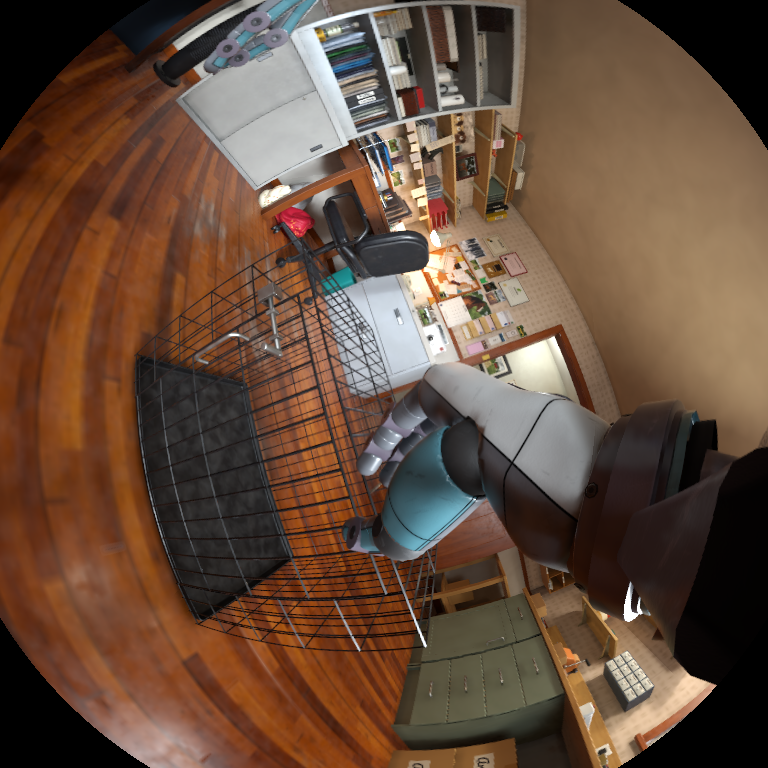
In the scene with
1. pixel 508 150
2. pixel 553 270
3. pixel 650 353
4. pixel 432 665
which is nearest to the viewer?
pixel 432 665

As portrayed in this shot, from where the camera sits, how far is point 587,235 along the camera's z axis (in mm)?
1637

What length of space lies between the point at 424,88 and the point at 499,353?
2.379m

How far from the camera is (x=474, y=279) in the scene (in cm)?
253.2

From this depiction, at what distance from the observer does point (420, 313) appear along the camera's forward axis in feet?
8.062

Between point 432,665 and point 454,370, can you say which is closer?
point 454,370

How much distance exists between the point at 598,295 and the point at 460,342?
1.464 metres

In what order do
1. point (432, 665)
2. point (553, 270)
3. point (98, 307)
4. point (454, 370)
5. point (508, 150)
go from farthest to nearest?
point (553, 270), point (508, 150), point (432, 665), point (98, 307), point (454, 370)

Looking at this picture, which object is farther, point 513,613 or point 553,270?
point 553,270

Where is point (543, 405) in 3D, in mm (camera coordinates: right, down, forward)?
(50, 7, 75)

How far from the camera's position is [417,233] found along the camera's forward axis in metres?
1.410

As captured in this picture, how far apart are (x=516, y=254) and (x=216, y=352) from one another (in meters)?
2.930

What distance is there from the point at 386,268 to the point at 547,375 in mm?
2802

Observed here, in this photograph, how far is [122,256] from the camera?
421mm

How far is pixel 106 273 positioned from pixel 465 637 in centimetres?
236.3

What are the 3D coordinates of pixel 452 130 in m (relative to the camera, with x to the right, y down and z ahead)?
(0.539, -1.996, 1.420)

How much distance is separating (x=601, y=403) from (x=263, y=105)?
3568mm

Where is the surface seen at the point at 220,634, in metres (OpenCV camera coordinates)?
(-0.380, 0.582, 0.350)

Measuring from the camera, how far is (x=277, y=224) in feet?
5.491

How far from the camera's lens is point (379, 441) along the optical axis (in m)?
0.207

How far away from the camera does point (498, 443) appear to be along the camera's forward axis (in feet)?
0.261

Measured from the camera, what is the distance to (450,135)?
1.495 meters

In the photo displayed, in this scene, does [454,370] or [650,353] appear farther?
[650,353]
